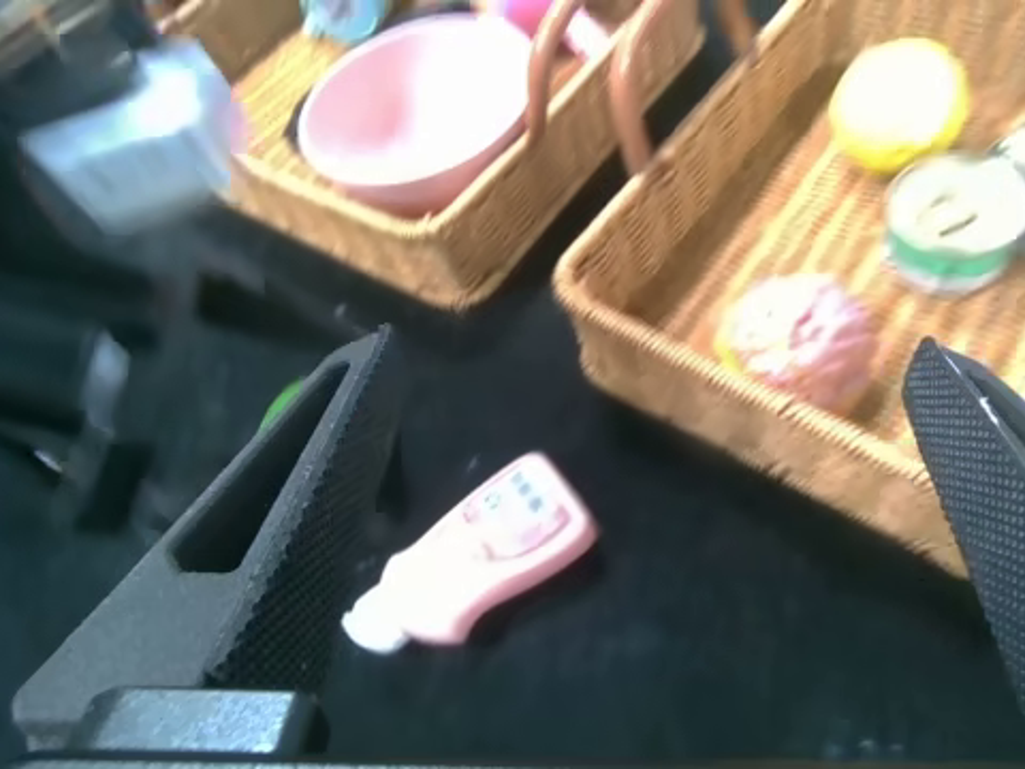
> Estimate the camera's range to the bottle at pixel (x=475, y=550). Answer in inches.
12.2 in.
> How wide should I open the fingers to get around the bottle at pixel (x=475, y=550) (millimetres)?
47 mm.
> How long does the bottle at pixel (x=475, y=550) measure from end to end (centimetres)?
11.6 cm.
